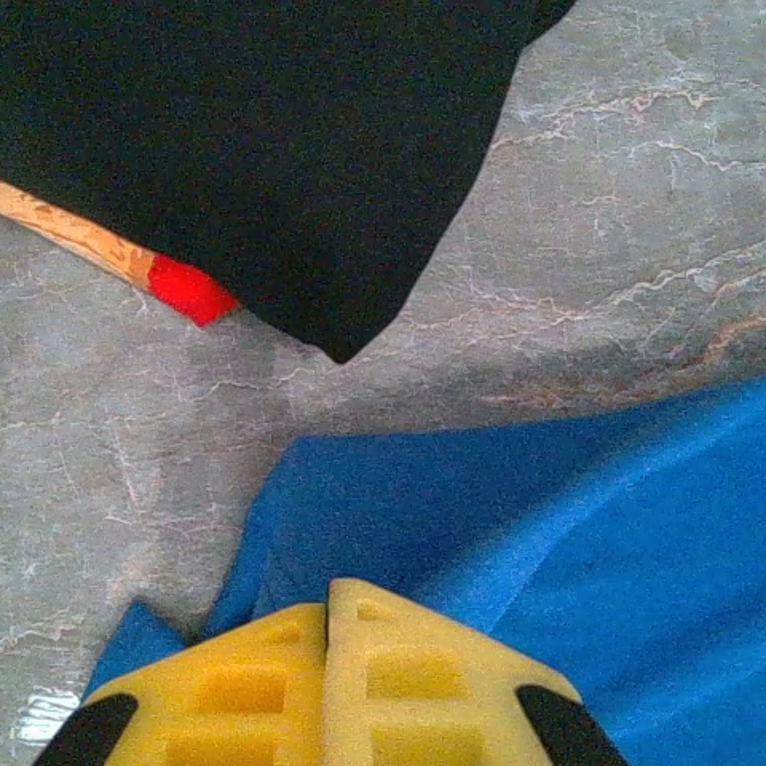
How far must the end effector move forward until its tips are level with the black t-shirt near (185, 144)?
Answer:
Around 8.7 centimetres
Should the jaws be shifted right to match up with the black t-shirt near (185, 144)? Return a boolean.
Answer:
False
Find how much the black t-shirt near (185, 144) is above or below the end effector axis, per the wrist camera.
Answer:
Up 5.9 centimetres
